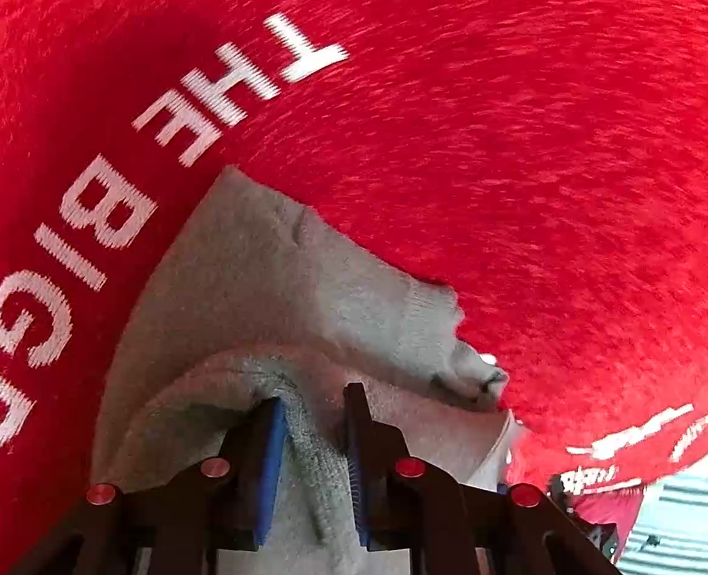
Along the camera's viewing axis, pixel 34,246 is 9.2cm out.
Subtracting the depth of pixel 321,330 from that of pixel 504,341 gives 6.2cm.
The Euclidean distance from pixel 541,257 to pixel 504,341 measures 7.0cm.
The range from the camera to pixel 541,257 is 15.9cm.
The camera depth at pixel 395,546 is 6.8cm.
The estimated depth of pixel 18,432 from the camera is 8.3cm.
Along the camera's viewing axis, pixel 497,196 is 14.2cm out.
